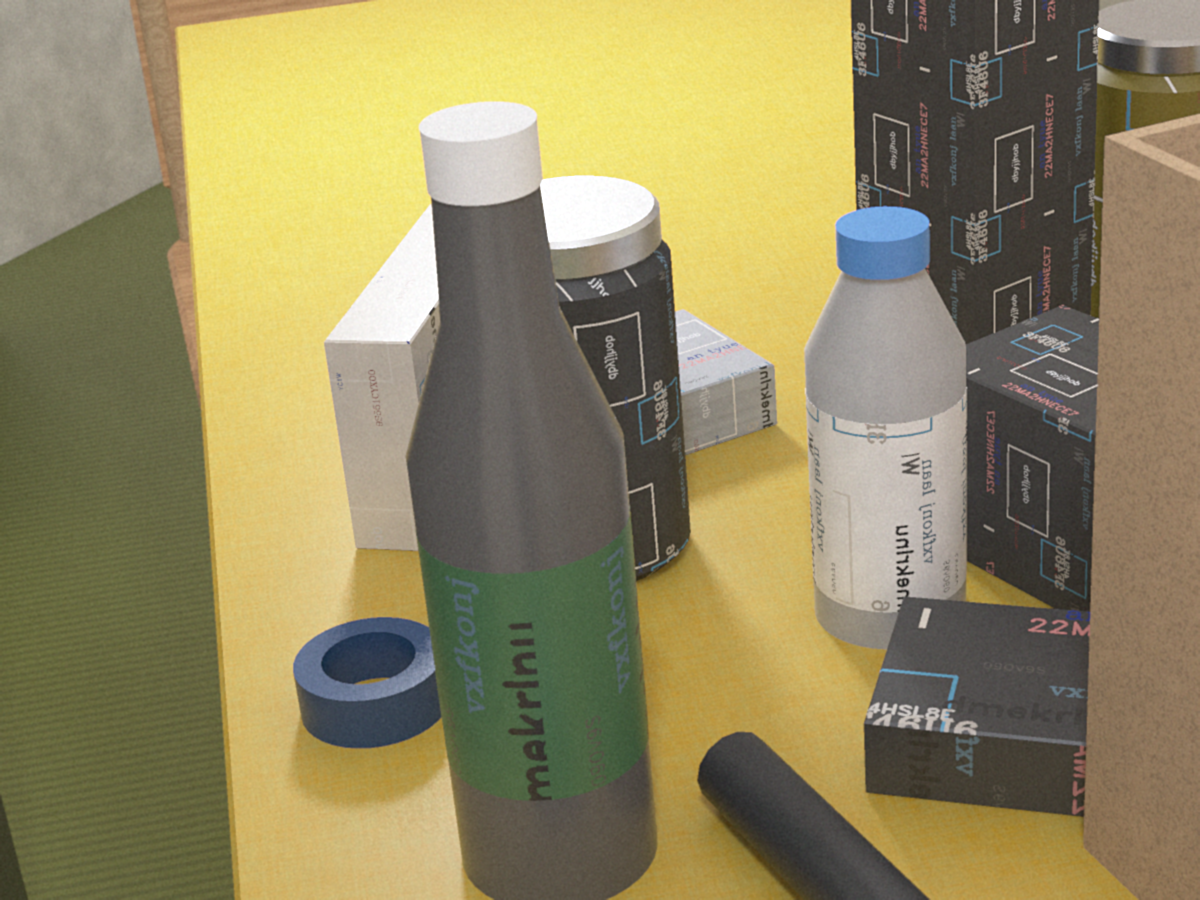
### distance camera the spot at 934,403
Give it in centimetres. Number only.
68.5

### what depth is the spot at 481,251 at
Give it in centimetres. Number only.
53.8

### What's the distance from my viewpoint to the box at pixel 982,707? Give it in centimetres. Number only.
64.3

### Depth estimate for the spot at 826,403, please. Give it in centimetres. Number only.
69.3

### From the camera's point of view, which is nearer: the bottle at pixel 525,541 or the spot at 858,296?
bottle at pixel 525,541

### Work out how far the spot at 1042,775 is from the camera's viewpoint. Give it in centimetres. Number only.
63.2

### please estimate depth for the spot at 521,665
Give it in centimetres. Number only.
57.8

